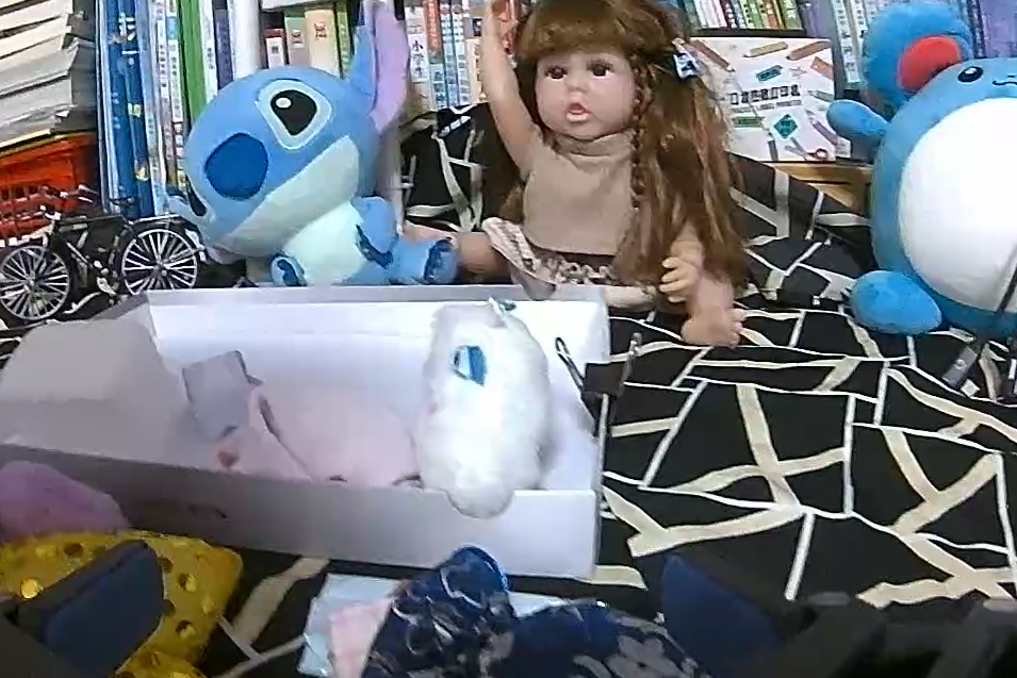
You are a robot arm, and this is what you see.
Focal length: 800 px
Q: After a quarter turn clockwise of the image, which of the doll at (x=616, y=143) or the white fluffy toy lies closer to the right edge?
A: The doll
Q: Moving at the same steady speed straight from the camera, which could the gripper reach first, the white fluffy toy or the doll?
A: The white fluffy toy
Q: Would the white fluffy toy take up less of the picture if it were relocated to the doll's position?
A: Yes
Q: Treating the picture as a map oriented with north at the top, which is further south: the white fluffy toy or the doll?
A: The white fluffy toy
